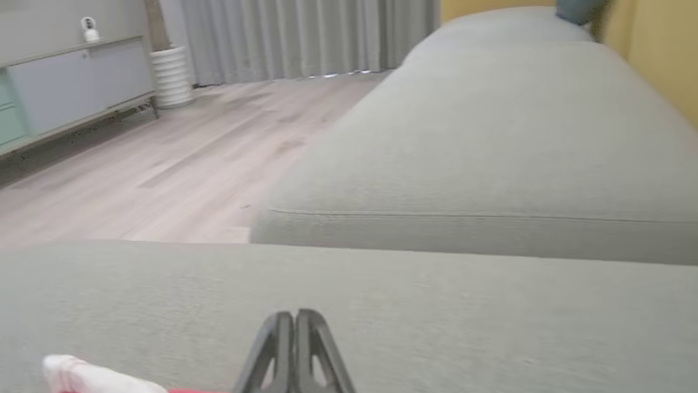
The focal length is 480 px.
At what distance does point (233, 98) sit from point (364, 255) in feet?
10.420

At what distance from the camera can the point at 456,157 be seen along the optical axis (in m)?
0.612

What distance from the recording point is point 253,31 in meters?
3.882

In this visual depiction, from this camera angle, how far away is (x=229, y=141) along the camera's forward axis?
7.580 feet

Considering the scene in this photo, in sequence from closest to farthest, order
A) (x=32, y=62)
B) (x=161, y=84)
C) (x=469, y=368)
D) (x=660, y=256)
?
1. (x=469, y=368)
2. (x=660, y=256)
3. (x=32, y=62)
4. (x=161, y=84)

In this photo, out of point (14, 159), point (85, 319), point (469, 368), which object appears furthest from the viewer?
point (14, 159)

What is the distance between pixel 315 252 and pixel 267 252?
1.70 inches

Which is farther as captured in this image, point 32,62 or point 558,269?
point 32,62

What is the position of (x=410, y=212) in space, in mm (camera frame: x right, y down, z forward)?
(67, 19, 549)

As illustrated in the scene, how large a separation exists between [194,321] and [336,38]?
11.969ft

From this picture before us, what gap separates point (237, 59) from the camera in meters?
3.989

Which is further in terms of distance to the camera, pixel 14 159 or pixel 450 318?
pixel 14 159

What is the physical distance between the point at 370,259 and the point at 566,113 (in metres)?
0.468

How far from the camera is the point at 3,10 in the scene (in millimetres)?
2432

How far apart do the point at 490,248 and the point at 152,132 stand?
258.0 centimetres

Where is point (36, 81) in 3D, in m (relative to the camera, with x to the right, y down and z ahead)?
(-1.468, -0.552, 2.235)

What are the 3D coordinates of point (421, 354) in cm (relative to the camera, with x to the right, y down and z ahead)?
(3.9, 8.3, 25.1)

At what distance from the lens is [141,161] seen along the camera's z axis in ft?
7.174

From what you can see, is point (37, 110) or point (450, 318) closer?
point (450, 318)

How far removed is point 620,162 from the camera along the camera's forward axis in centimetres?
56.0

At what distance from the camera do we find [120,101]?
9.056ft

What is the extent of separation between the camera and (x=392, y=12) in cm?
361.2

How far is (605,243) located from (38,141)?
248.2cm
